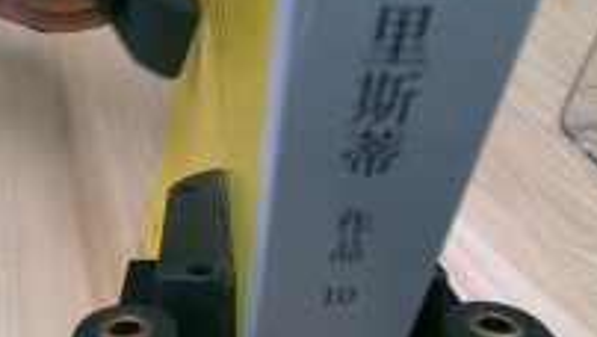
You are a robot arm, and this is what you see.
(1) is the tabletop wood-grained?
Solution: yes, light wood grain
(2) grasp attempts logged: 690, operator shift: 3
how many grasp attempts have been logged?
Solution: 690 grasp attempts have been logged.
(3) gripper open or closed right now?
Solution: open, with the book between its jaws
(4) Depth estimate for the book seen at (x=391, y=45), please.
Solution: 50 millimeters
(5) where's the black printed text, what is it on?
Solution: on the book's grey spine
